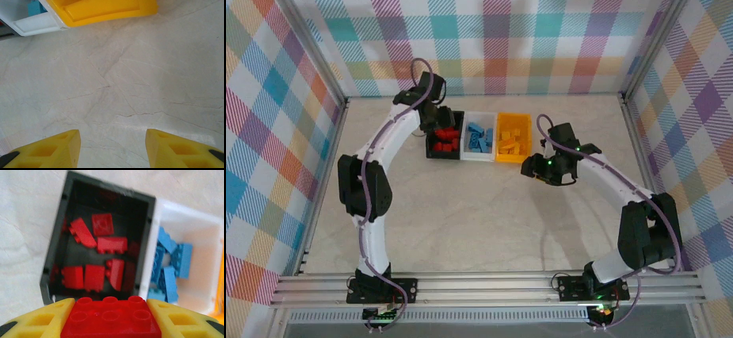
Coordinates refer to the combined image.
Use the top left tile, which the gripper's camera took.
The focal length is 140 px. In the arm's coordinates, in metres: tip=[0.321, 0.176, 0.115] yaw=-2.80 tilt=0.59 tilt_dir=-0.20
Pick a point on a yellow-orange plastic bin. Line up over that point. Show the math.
Yellow-orange plastic bin: at (105, 10)
Spot straight below the gripper: (151, 99)
Gap right in the image ≈ -0.039 m
Gap up in the image ≈ 0.103 m
Image right, in the arm's axes = (cos(yaw), sin(yaw)) = (cos(-2.80), sin(-2.80)) = (-0.942, -0.335)
Image up, in the arm's axes = (-sin(yaw), cos(yaw)) = (0.335, -0.942)
Move = gap right × image right + gap up × image up = -0.039 × (-0.942, -0.335) + 0.103 × (0.335, -0.942) = (0.071, -0.084) m
Target = tip + move = (0.321, 0.176) + (0.071, -0.084) = (0.392, 0.092) m
Length of the move = √(0.071² + (-0.084)²) = 0.110 m
Lined up before the move (within 0.02 m)? 0.110 ≥ 0.02, so no
